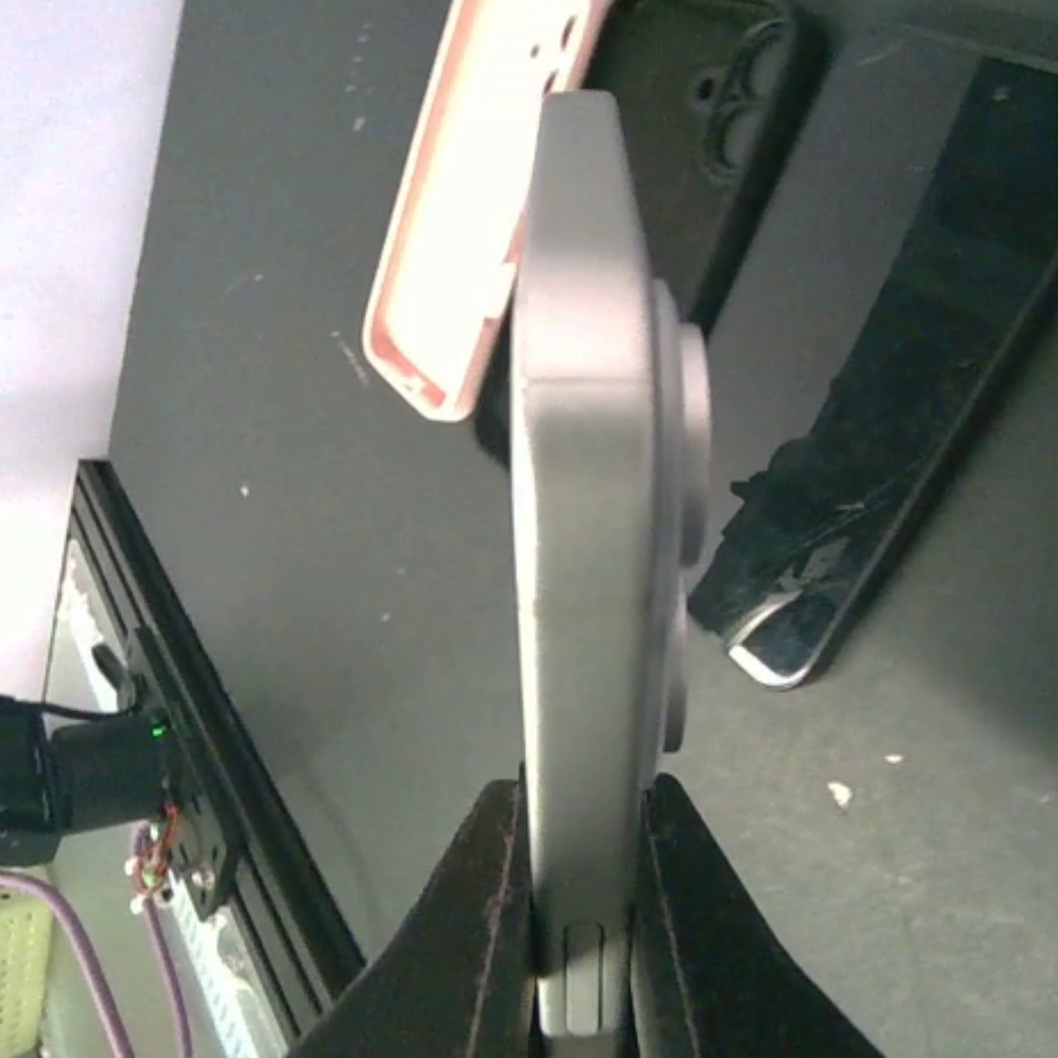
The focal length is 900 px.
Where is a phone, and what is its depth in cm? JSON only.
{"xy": [947, 177], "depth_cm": 19.0}
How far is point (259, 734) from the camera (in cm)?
47.7
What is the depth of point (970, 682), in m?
0.191
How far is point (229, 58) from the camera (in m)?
0.506
